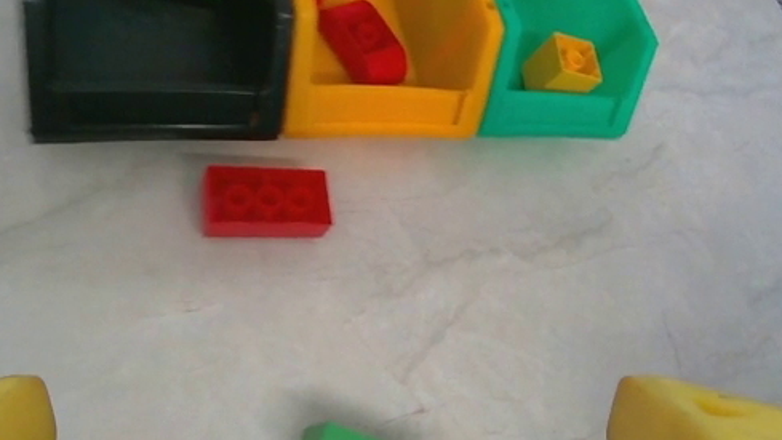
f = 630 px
Prompt: Sweeping your eyes across from the left edge, would the green bin located at (x=552, y=117) be seen before or after the midpoint?
Response: after

Prompt: If an object at the centre and the black bin located at (x=146, y=101) were listed from right to left, would the black bin located at (x=146, y=101) be listed before or after the centre object?
Response: after

